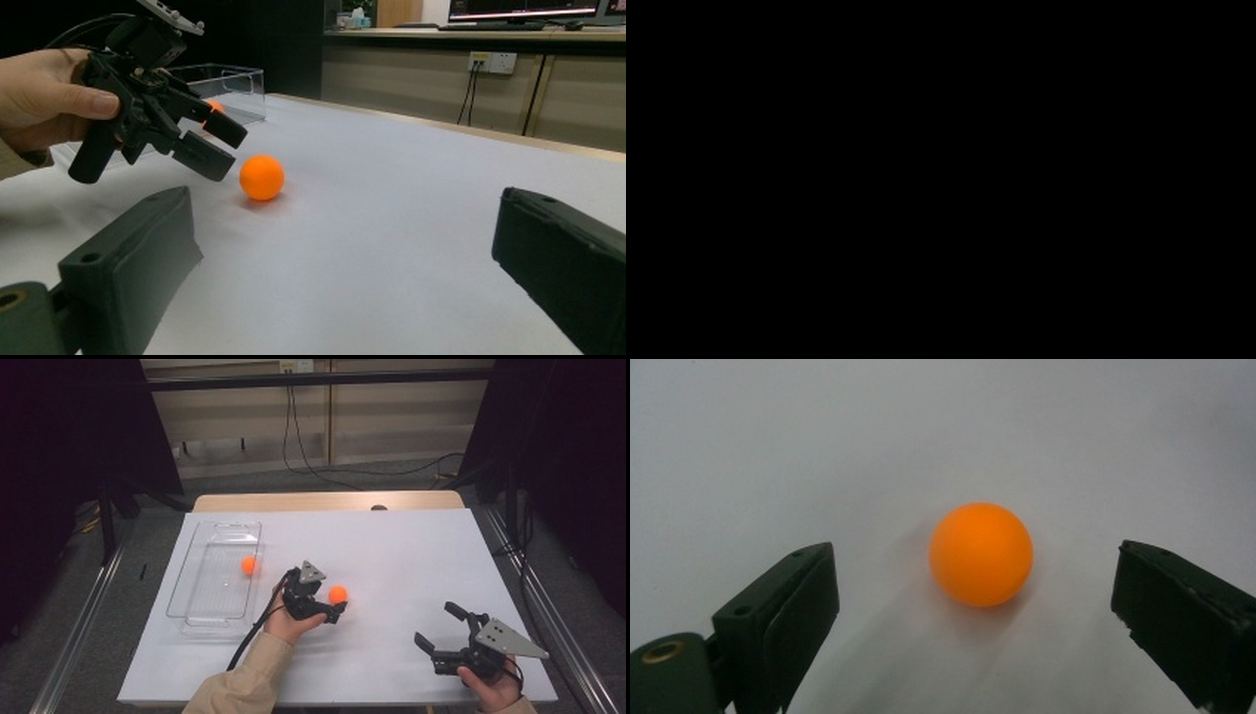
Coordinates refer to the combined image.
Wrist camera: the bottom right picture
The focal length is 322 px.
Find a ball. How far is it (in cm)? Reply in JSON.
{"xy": [982, 553], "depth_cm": 11.0}
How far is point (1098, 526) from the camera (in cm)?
16.5
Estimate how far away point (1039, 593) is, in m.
0.14
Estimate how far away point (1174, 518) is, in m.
0.17
